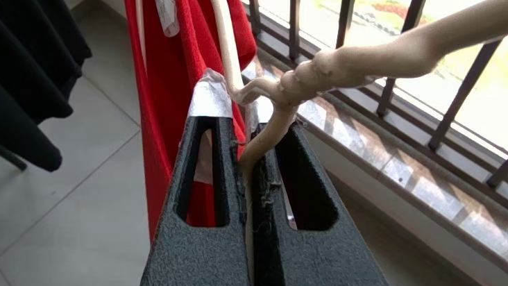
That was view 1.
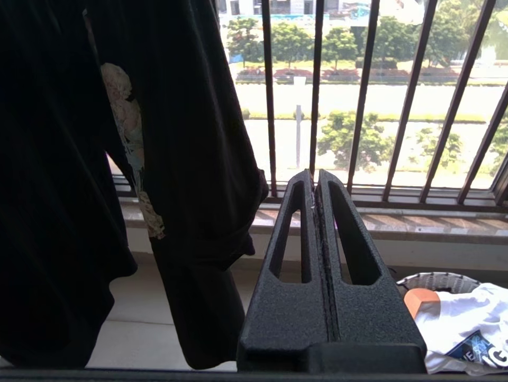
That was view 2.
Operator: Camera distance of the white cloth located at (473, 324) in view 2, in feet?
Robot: 2.5ft
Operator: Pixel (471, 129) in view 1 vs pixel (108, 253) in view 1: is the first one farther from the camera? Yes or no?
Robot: No
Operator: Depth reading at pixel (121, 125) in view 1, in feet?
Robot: 5.0ft
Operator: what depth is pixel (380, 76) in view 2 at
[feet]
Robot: 3.0ft
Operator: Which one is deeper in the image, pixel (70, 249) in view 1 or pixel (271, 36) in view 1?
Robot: Pixel (70, 249) in view 1
